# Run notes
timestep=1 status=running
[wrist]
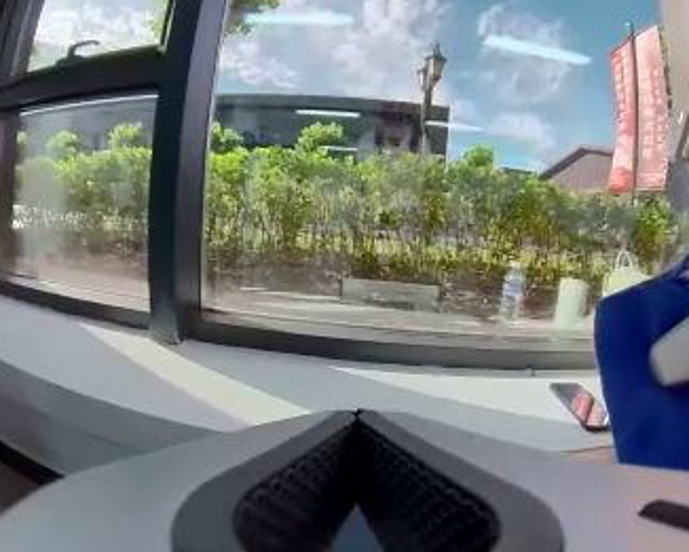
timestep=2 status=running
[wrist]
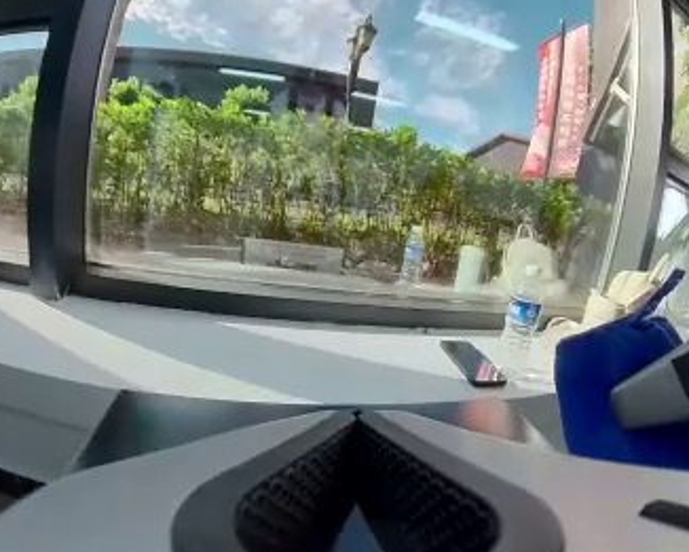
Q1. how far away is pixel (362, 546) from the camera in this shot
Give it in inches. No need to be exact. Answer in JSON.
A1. {"result_in": 7}

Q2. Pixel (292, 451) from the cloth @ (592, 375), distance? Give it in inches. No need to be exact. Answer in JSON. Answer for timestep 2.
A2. {"result_in": 6}

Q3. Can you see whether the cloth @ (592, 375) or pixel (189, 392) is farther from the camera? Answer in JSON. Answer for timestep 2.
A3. {"result": "pixel (189, 392)"}

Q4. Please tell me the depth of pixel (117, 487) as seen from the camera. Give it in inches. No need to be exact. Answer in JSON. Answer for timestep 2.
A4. {"result_in": 2}

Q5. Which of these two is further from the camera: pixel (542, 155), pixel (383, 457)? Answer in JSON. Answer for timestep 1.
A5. {"result": "pixel (542, 155)"}

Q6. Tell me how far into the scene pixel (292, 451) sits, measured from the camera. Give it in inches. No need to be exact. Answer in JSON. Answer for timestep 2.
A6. {"result_in": 3}

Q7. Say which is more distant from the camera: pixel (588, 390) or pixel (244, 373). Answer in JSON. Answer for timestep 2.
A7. {"result": "pixel (244, 373)"}

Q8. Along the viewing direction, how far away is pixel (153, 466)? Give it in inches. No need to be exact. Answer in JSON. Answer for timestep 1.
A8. {"result_in": 3}

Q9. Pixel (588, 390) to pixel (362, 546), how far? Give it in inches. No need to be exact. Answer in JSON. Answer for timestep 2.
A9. {"result_in": 7}

